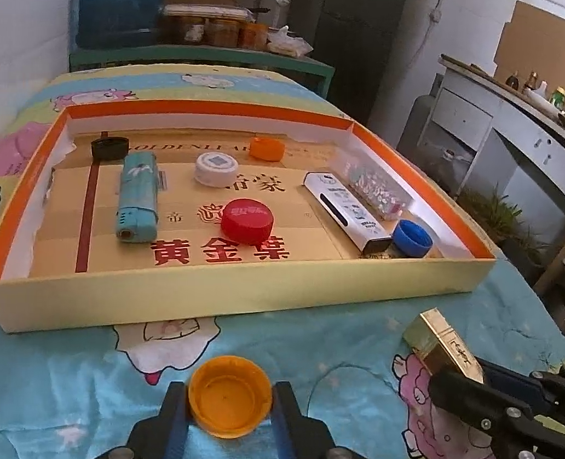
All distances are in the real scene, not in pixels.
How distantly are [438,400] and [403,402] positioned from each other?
0.02 metres

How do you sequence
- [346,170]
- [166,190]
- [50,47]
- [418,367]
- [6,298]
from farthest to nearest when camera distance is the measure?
[50,47]
[346,170]
[166,190]
[418,367]
[6,298]

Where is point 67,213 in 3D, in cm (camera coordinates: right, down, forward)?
(-12.7, -1.5, 17.3)

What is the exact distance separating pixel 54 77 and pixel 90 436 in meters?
0.75

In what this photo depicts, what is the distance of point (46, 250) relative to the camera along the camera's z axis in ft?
0.49

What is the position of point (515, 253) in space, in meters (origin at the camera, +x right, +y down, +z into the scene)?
(0.898, 0.033, 1.068)

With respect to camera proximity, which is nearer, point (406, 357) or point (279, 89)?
point (406, 357)

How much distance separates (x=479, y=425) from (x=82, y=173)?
0.27m

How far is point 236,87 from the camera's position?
52.1cm

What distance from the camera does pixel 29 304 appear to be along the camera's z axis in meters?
0.10

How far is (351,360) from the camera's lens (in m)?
0.15

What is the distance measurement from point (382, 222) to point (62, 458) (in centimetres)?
25.3

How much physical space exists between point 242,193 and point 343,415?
15.6cm

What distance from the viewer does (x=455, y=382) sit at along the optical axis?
0.417 feet

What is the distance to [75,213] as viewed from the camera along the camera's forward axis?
175 millimetres

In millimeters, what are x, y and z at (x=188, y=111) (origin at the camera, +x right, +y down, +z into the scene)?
(-84, -116, 300)

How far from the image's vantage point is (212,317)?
0.470 feet

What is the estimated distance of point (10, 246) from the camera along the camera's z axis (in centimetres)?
12.3

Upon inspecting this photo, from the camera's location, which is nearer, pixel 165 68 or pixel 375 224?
pixel 375 224

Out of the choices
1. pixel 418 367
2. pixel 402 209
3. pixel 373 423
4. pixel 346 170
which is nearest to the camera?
pixel 373 423

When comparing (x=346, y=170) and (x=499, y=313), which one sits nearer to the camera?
(x=499, y=313)

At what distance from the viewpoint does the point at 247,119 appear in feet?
1.07

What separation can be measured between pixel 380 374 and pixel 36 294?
15.4 centimetres
